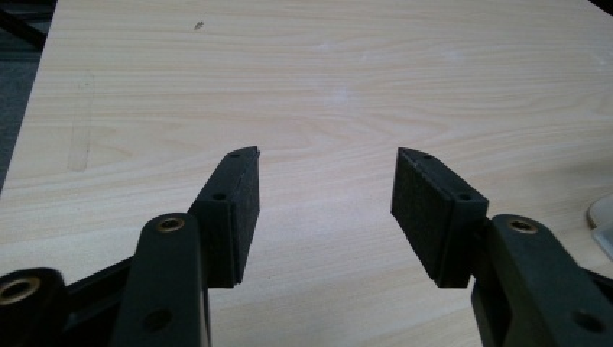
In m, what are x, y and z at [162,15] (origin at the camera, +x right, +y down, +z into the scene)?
(-0.130, -0.144, 0.282)

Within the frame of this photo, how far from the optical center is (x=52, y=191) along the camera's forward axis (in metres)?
0.168

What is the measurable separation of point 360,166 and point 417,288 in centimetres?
8.6

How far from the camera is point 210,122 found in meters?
0.219

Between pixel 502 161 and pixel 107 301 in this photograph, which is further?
pixel 502 161

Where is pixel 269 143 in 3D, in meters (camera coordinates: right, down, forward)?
(-0.025, -0.021, 0.217)

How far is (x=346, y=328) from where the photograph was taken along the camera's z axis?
156mm

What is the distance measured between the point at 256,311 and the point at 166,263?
10.4cm

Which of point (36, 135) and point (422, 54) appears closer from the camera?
point (36, 135)

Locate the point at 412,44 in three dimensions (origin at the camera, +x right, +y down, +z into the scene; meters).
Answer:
(0.116, -0.142, 0.341)

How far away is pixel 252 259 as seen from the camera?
0.550ft

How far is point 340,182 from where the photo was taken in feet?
0.686

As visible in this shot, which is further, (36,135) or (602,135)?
(602,135)

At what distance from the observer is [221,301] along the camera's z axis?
0.497 ft

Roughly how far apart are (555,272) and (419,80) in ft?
0.896

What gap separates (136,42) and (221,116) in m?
0.106

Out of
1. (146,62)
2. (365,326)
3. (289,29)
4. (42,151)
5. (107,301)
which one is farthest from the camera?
(289,29)

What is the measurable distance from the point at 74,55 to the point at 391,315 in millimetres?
278

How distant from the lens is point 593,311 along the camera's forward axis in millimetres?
51

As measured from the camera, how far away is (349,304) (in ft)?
0.536

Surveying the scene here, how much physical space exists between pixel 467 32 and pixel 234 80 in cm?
30.9

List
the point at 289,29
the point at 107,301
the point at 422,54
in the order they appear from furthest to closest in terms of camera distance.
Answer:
the point at 422,54 → the point at 289,29 → the point at 107,301

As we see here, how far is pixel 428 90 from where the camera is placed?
0.295 m
